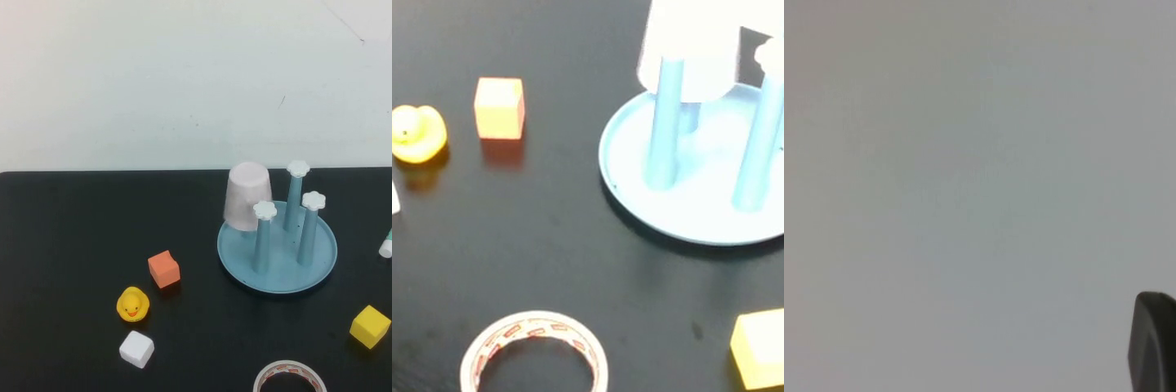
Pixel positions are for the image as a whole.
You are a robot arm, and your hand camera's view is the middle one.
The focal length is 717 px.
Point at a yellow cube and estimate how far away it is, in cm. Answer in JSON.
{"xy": [769, 349], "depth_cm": 43.6}
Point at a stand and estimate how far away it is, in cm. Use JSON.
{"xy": [716, 178], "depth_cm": 57.3}
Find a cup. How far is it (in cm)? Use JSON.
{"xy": [693, 44], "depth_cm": 51.3}
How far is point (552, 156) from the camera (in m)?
0.610
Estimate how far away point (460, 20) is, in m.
0.749
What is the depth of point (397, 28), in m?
0.741
